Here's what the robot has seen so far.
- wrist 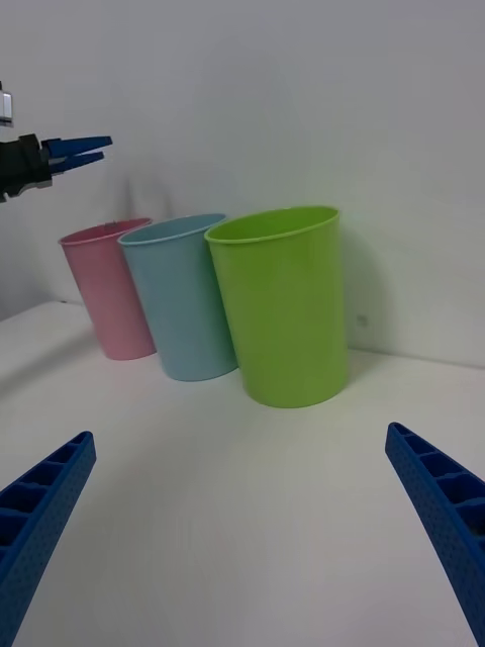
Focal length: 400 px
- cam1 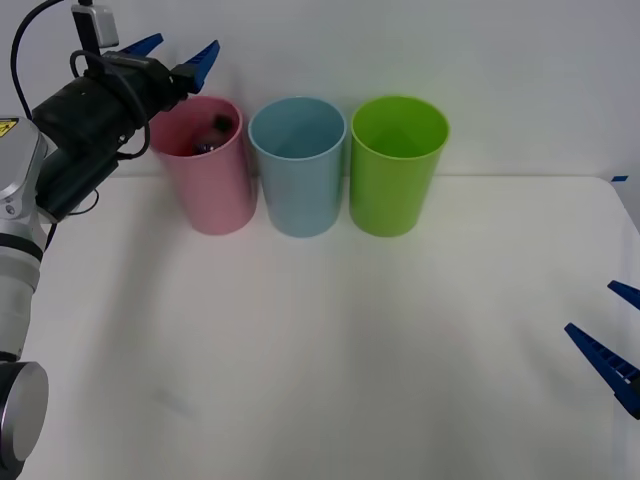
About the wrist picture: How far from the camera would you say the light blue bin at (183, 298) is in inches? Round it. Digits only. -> 21
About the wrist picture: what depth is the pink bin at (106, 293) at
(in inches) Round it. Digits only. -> 26
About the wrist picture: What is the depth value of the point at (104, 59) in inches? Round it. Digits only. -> 26
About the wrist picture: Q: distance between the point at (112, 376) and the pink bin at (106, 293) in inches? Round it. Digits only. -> 6
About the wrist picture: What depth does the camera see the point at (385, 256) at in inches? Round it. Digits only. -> 21
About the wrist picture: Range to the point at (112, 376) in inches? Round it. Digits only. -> 27
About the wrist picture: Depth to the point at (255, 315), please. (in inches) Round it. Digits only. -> 18
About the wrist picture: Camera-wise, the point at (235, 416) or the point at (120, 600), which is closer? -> point at (120, 600)
